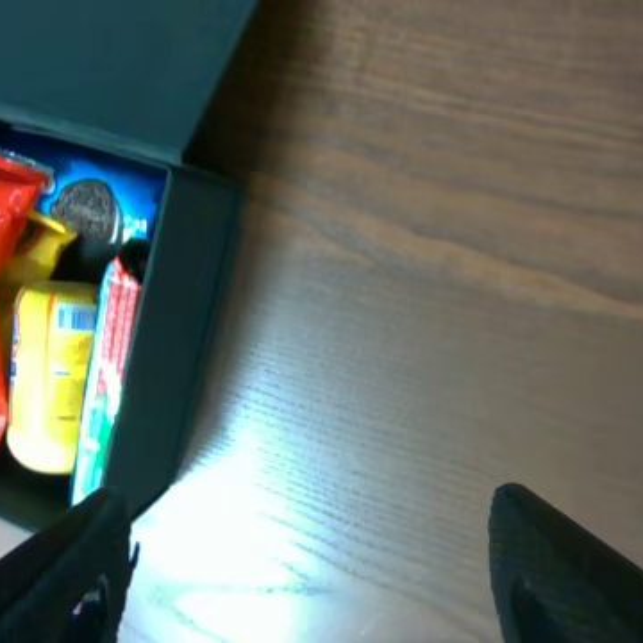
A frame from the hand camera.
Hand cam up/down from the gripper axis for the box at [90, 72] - Up
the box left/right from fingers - 9.0 cm left
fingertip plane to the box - 19.1 cm
